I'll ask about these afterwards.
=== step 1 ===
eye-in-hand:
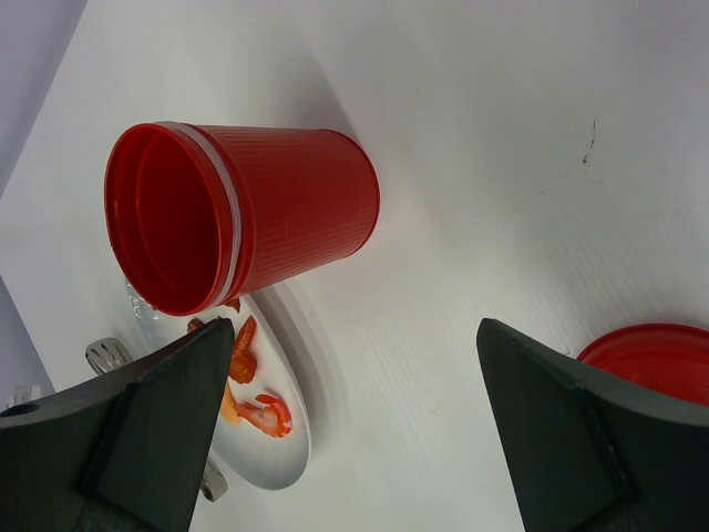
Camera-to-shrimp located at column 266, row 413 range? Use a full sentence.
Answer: The shrimp located at column 266, row 413 appears at a camera distance of 438 mm.
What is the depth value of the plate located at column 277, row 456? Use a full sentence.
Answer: The plate located at column 277, row 456 sits 446 mm from the camera.
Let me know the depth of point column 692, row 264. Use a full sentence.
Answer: Point column 692, row 264 sits 231 mm from the camera.
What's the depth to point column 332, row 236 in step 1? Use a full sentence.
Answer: The distance from the camera to point column 332, row 236 in step 1 is 284 mm.
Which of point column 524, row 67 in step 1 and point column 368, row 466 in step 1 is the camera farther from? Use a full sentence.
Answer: For point column 524, row 67 in step 1 versus point column 368, row 466 in step 1, the deeper object is point column 368, row 466 in step 1.
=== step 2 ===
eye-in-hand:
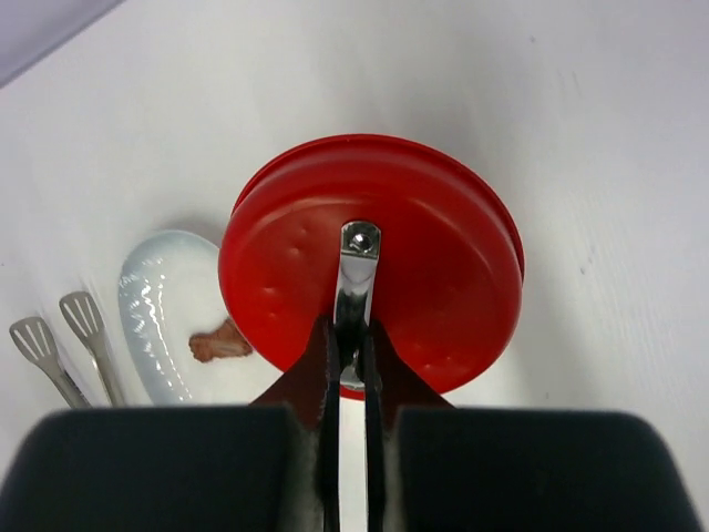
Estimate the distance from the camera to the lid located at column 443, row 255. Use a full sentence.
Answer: The z-distance from the camera to the lid located at column 443, row 255 is 126 mm.
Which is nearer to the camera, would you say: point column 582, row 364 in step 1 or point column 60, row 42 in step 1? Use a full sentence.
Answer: Between point column 582, row 364 in step 1 and point column 60, row 42 in step 1, the one closer to the camera is point column 582, row 364 in step 1.
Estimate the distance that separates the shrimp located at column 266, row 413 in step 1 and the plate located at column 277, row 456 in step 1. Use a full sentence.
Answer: Going straight from the shrimp located at column 266, row 413 in step 1 to the plate located at column 277, row 456 in step 1 covers 50 mm.
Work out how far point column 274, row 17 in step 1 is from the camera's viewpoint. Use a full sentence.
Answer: The depth of point column 274, row 17 in step 1 is 337 mm.
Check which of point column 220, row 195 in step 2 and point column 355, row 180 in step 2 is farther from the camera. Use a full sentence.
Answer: Given point column 220, row 195 in step 2 and point column 355, row 180 in step 2, the farther one from the lens is point column 220, row 195 in step 2.
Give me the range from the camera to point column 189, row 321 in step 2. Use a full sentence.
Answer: The camera sees point column 189, row 321 in step 2 at a depth of 485 mm.
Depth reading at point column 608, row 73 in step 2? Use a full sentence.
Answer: Looking through the camera, point column 608, row 73 in step 2 is about 338 mm away.
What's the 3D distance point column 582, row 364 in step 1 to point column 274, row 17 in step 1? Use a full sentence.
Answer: The real-world distance between point column 582, row 364 in step 1 and point column 274, row 17 in step 1 is approximately 344 mm.
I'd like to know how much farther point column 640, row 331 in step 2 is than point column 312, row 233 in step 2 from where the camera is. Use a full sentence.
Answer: Depth-wise, point column 640, row 331 in step 2 exceeds point column 312, row 233 in step 2 by 241 mm.
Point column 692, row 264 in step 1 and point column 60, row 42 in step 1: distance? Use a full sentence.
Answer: The 3D distance between point column 692, row 264 in step 1 and point column 60, row 42 in step 1 comes to 647 mm.
